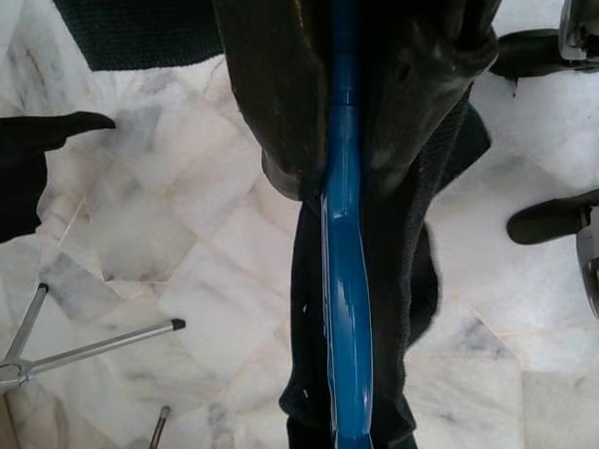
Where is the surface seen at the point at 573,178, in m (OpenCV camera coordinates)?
(0.466, -0.078, 0.655)

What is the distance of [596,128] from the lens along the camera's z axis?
627 millimetres

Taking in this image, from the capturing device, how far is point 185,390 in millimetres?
1056

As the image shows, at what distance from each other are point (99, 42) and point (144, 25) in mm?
13

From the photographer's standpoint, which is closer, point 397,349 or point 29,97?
point 397,349

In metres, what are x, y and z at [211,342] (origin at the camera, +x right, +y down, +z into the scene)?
(-0.224, 0.301, 0.987)

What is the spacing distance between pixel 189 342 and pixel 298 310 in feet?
3.13

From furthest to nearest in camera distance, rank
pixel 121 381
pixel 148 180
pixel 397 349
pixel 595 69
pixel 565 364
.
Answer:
1. pixel 121 381
2. pixel 148 180
3. pixel 565 364
4. pixel 595 69
5. pixel 397 349

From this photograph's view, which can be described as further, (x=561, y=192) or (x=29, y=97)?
(x=29, y=97)

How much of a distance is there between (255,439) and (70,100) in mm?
974

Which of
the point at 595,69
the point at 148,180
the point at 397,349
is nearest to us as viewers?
the point at 397,349

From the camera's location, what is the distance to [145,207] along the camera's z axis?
36.77 inches

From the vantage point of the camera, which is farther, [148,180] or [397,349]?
[148,180]

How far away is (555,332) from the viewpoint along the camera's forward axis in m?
0.73

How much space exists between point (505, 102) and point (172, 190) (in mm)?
698

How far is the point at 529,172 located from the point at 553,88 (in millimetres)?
139

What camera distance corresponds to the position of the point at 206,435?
108.2 centimetres

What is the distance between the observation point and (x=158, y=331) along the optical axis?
95.2 centimetres

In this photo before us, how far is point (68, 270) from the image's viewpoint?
105.8 cm

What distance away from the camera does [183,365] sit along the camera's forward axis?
40.70 inches

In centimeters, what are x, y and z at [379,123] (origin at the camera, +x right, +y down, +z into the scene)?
(1.4, -1.8, 6.9)

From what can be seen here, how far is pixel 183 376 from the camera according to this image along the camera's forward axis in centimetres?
104.5

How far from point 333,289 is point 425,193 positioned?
33 mm
